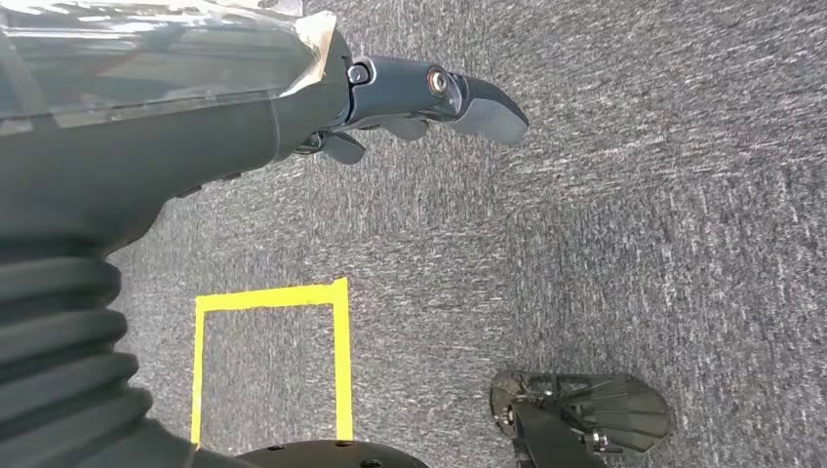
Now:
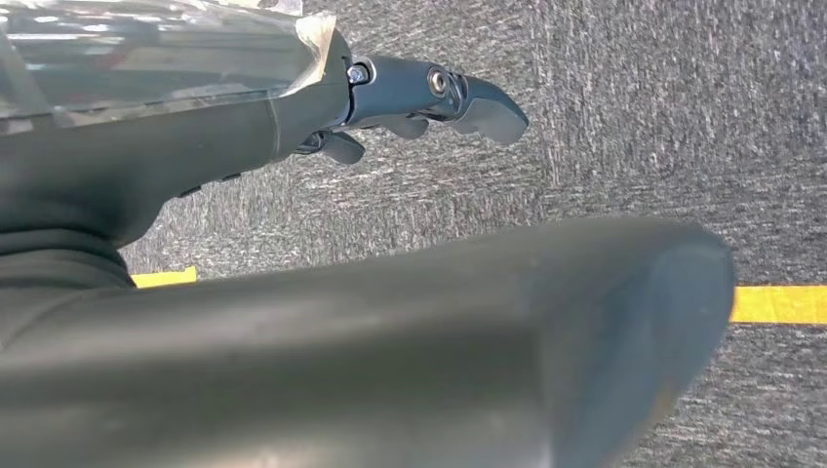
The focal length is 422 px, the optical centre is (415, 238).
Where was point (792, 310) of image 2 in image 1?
out of view
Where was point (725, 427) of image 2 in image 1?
out of view
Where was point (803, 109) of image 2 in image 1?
out of view
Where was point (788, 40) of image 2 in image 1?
out of view
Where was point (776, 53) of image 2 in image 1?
out of view
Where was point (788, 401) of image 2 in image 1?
out of view
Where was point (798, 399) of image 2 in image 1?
out of view
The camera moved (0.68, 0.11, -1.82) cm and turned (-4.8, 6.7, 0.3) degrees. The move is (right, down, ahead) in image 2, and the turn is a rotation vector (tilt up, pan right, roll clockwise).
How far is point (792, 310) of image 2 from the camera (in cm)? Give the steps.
Match in image 1: out of view, so can't triangulate
Depth by eye ≈ 35.2 cm
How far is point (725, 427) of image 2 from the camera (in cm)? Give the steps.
Match in image 1: out of view, so can't triangulate
Depth by eye ≈ 36.6 cm
